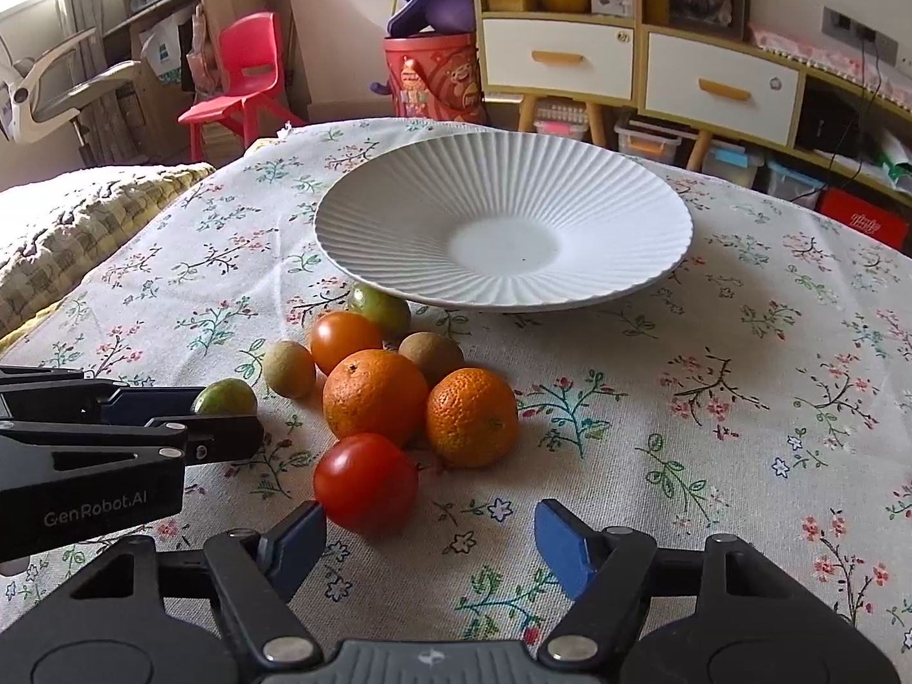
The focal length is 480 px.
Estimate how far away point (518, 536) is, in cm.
15.8
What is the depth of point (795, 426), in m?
0.174
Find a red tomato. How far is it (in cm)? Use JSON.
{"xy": [367, 483], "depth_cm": 14.7}
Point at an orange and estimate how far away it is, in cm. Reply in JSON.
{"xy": [471, 410], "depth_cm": 16.4}
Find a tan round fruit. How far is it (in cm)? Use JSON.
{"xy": [288, 367], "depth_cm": 20.2}
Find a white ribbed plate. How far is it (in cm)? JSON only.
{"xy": [489, 220], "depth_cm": 28.9}
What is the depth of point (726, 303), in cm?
23.3
